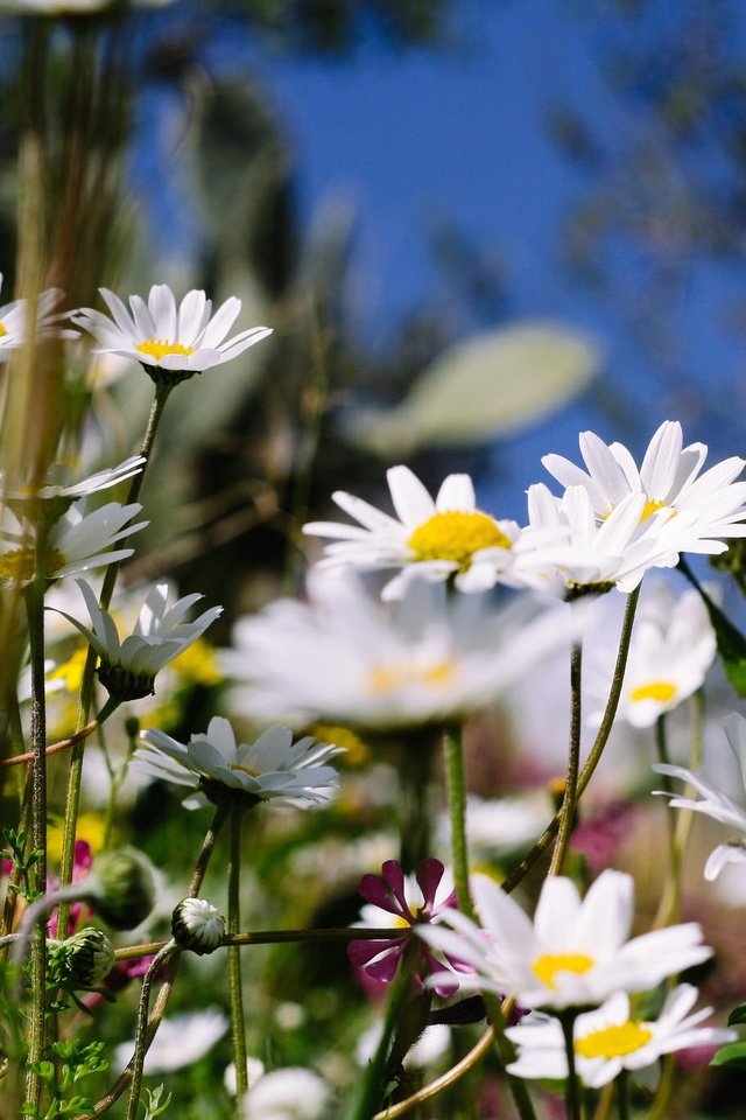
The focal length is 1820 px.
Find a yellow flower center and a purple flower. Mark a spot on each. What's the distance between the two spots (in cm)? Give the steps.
Yellow flower center: at (456, 537), depth ≈ 34.3 cm
Purple flower: at (406, 915), depth ≈ 37.7 cm
Gap across the image ≈ 7.8 cm
Depth gap = 37.7 - 34.3 = 3.4 cm
Straight-line distance = √(gap across the image² + depth gap²) = √(7.8² + 3.4²) = 8.5 cm
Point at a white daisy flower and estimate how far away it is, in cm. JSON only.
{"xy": [391, 656], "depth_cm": 30.2}
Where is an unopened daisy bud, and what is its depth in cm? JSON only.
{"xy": [122, 887], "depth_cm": 35.8}
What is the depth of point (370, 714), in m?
0.294
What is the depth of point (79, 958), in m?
0.351
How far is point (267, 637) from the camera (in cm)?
30.3
